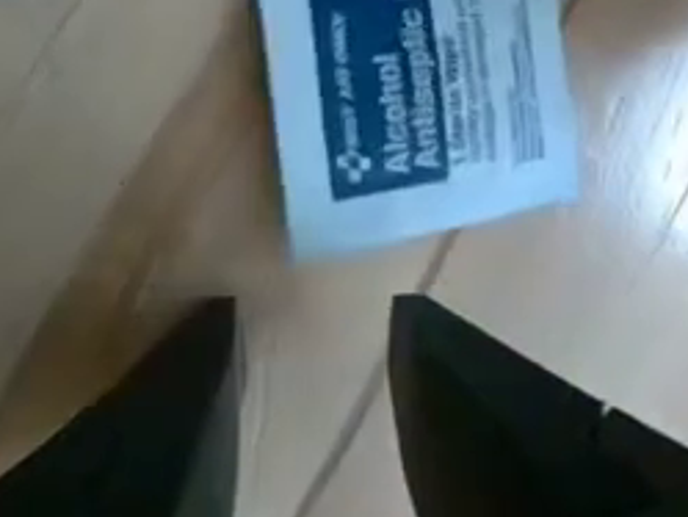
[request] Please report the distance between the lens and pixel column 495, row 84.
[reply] 12.7 cm.
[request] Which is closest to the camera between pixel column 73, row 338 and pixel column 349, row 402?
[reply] Pixel column 73, row 338.
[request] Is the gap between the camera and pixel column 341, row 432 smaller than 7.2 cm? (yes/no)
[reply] No.
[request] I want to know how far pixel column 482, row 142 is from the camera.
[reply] 12.7 cm.
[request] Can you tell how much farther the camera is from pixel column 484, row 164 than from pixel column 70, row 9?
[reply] 3.6 cm.
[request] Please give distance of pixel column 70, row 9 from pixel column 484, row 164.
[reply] 6.2 cm.
